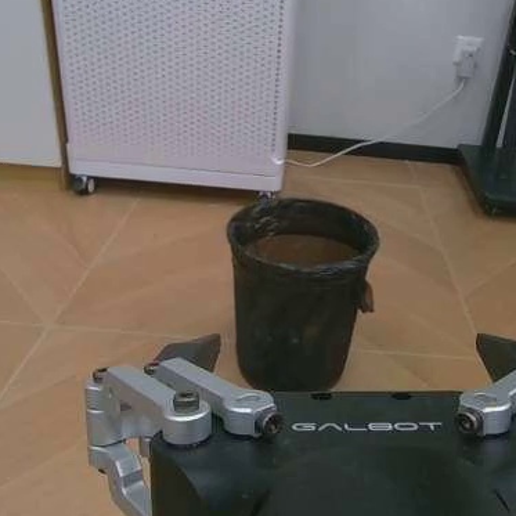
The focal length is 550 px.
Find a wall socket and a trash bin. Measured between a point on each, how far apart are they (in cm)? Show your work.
Wall socket: at (468, 46), depth ≈ 176.6 cm
Trash bin: at (302, 252), depth ≈ 98.1 cm
Gap across the image ≈ 80.3 cm
Depth gap = 176.6 - 98.1 = 78.5 cm
Total distance = √(gap across the image² + depth gap²) = √(80.3² + 78.5²) = 112.3 cm
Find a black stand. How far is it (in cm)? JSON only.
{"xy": [508, 177], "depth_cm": 162.9}
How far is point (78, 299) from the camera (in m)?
1.065
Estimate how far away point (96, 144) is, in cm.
140.5
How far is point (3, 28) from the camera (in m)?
1.264
